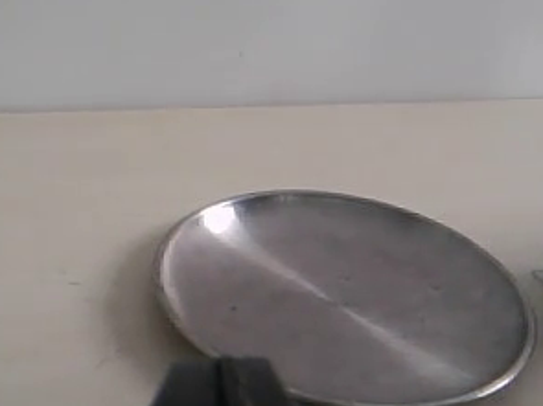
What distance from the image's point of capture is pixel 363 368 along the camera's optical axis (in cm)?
44.6

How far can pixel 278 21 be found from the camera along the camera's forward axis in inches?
27.29

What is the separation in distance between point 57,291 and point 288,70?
1.027ft

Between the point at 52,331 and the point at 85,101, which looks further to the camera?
the point at 85,101

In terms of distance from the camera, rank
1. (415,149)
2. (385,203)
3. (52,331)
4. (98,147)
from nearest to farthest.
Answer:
(52,331), (385,203), (98,147), (415,149)

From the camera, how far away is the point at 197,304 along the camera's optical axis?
467 millimetres

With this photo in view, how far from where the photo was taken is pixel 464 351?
1.522 feet

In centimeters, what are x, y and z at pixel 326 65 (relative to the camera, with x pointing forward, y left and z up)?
(72.8, -4.4, 11.1)

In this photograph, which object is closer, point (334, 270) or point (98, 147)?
point (334, 270)

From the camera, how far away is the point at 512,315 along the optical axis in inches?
19.22

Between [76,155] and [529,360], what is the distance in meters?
0.321

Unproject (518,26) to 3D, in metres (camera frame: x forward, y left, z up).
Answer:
(0.765, -0.203, 0.146)

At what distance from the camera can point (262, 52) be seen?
27.71 inches

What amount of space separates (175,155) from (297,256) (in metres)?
0.152

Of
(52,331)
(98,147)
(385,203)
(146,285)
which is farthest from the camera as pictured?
(98,147)

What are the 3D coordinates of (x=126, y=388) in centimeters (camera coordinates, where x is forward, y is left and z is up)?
(41.8, 6.7, -8.6)

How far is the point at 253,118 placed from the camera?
709 mm

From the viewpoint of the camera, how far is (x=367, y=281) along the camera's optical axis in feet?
1.684

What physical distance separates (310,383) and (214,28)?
33.5cm

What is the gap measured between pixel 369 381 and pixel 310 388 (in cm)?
3.0

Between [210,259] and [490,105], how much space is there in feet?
1.237

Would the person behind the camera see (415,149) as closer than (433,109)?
Yes

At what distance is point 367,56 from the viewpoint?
73.6 cm
